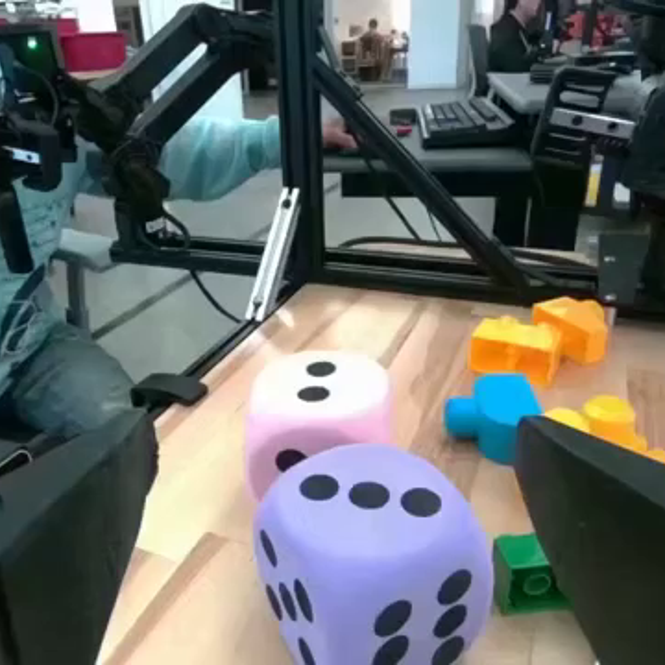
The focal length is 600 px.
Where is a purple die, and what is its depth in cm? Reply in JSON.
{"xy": [372, 544], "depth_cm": 22.7}
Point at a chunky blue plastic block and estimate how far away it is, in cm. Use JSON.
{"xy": [483, 416], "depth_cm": 38.3}
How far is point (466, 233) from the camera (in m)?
0.59
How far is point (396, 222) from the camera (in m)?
0.87
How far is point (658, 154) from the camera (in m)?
0.34
